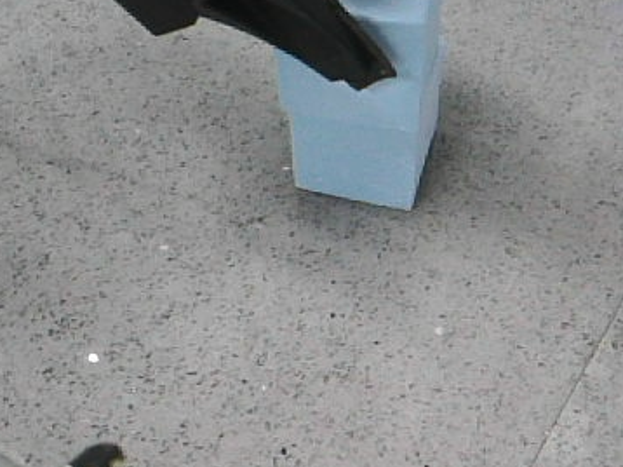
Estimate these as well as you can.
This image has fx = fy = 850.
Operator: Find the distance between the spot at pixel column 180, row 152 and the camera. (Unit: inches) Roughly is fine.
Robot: around 17 in
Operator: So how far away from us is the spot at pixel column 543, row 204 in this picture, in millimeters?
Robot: around 417 mm
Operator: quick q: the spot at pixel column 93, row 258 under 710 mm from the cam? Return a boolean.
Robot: true
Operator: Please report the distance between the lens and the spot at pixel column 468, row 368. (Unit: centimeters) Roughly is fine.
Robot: around 36 cm
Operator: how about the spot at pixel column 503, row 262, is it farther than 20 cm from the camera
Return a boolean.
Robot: true
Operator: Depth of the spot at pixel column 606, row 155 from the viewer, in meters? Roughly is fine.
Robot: around 0.44 m
